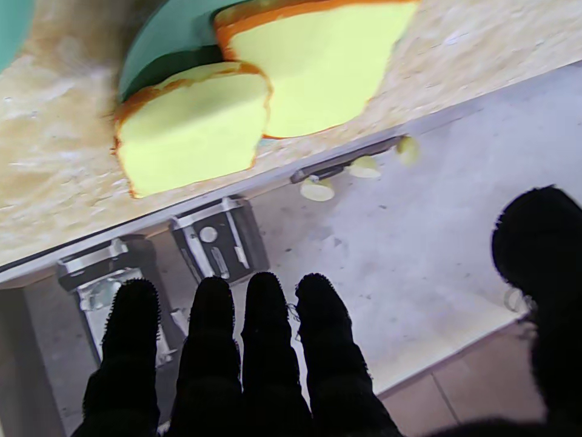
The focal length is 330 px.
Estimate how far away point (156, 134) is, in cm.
19.8
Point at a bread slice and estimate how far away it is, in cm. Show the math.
Pixel: (192, 119)
Edges: (116, 146), (267, 105)
Size in pixels = sqrt((267 - 116)^2 + (146 - 105)^2) = 156 px
Real size ≈ 9.7 cm
Depth = focal length * real size / size in pixels = 330 * 9.7 / 156 = 20.5 cm
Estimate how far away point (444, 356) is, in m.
0.447
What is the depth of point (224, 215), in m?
0.436
